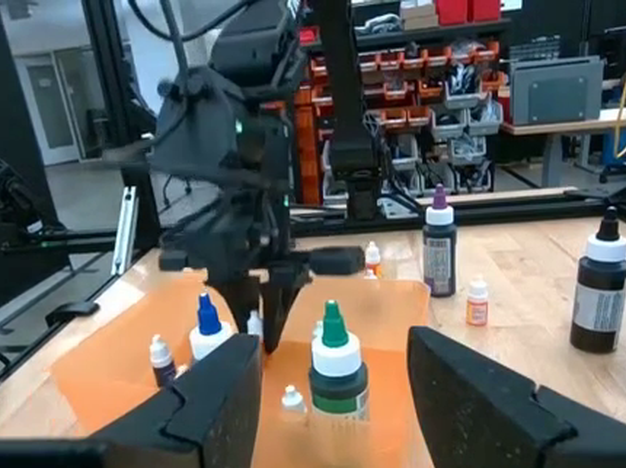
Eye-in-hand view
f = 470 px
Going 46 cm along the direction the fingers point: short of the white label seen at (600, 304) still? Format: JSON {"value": false}
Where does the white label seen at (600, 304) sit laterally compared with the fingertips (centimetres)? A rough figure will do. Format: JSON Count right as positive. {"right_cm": 24}
